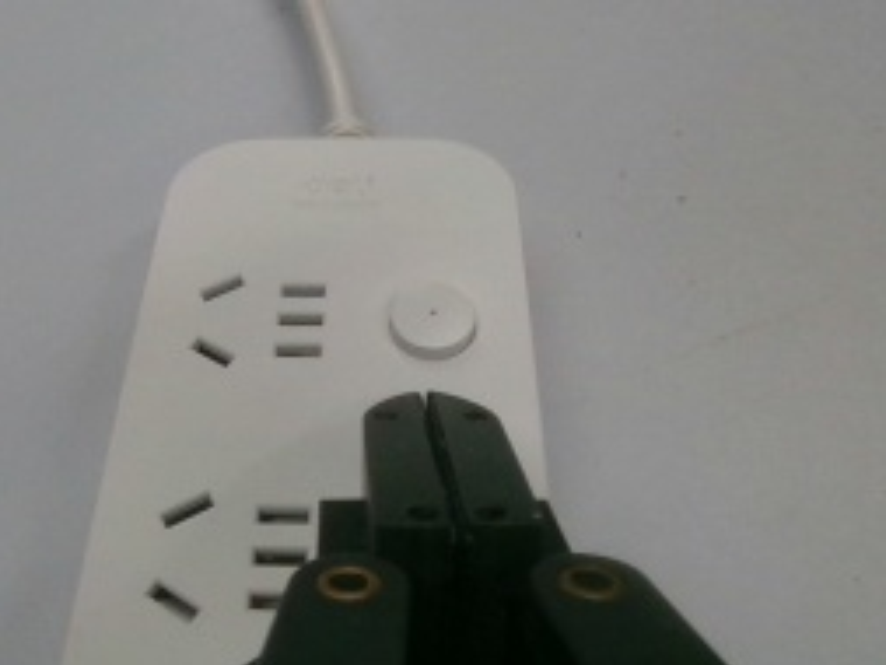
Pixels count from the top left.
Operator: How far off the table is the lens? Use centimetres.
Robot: 13.4 centimeters.
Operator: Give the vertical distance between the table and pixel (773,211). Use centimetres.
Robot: 0.0 centimeters.
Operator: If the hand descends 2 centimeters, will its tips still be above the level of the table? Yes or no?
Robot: Yes.
